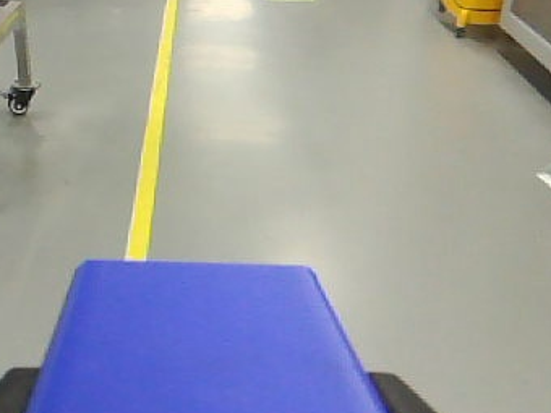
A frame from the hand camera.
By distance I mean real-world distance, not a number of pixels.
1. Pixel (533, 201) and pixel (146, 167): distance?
112.5 cm.
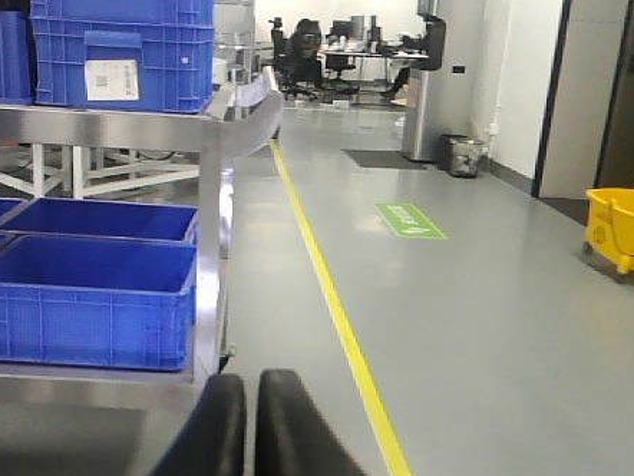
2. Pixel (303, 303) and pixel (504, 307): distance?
80.9 cm.
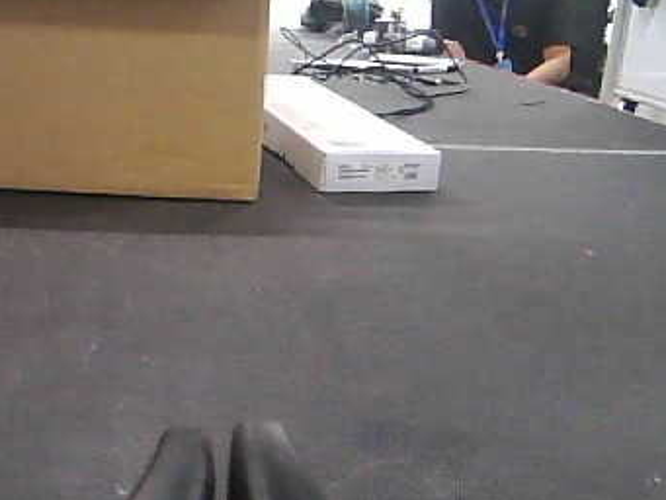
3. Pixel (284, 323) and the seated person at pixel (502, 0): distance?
274.1 cm.
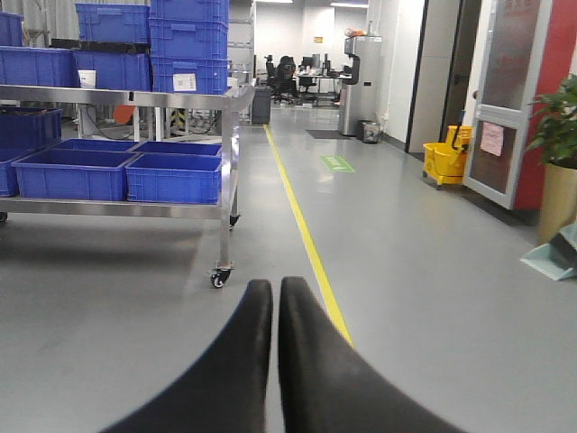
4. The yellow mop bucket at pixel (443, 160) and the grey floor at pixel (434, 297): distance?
205.6 cm.
